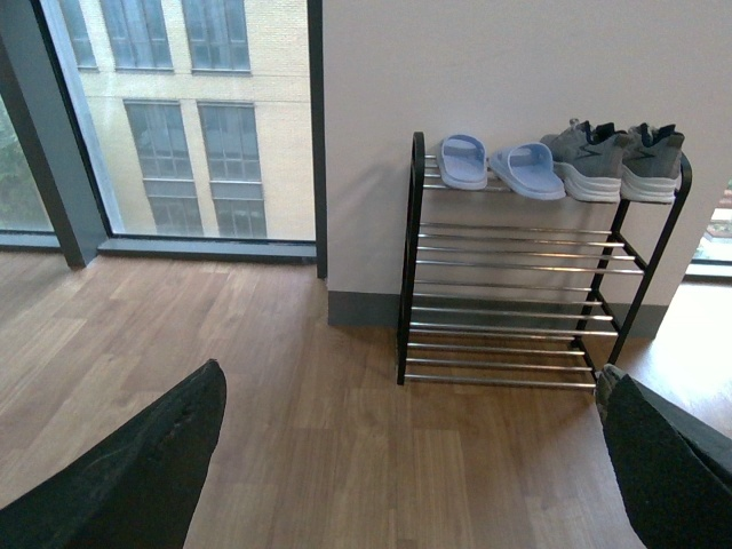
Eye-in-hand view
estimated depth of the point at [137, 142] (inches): 58.5
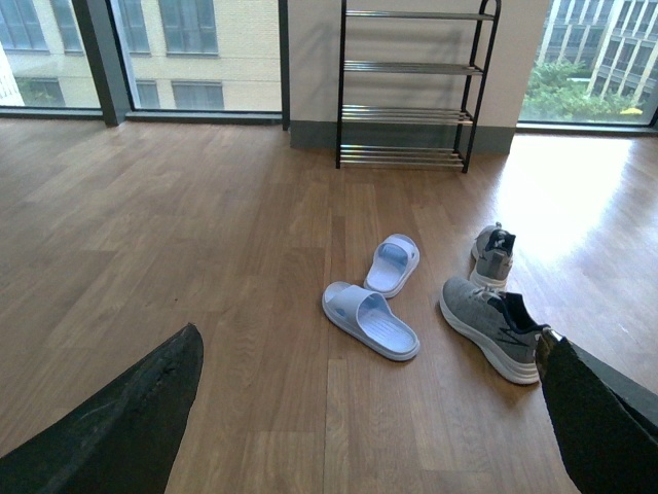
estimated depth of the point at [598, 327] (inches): 32.5
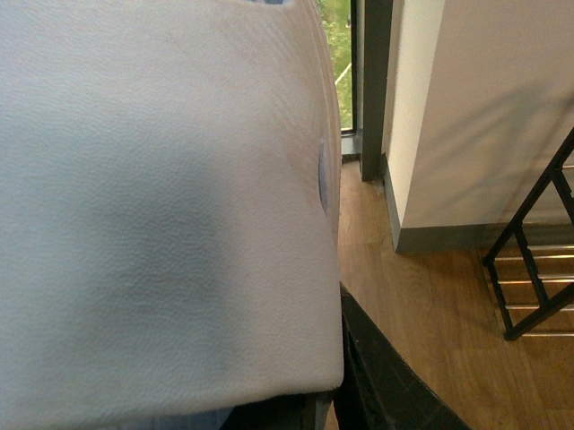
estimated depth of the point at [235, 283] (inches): 2.4
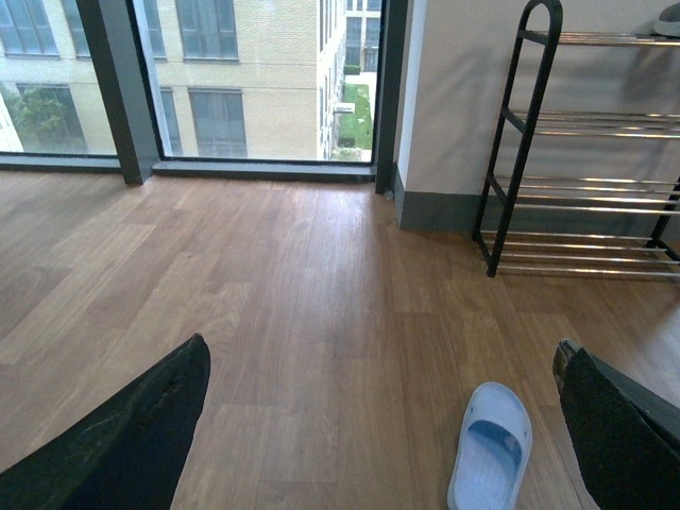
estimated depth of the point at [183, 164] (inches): 64.3
